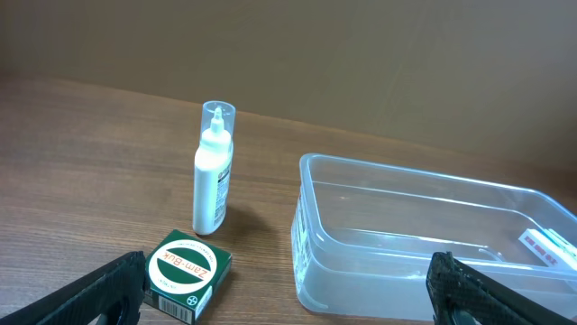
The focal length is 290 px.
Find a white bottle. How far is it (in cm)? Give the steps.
Location: (213, 157)
Endpoints: (194, 166), (230, 170)
Size in the image = sqrt((230 - 194)**2 + (170 - 166)**2) = 36 px
Real size ~ 3.4 cm
Depth = focal length * real size / size in the image = 290 * 3.4 / 36 = 27.4 cm
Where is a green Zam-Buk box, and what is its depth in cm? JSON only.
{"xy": [187, 263], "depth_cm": 25.2}
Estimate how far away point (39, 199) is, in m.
0.307
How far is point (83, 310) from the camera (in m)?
0.067
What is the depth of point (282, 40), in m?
0.538
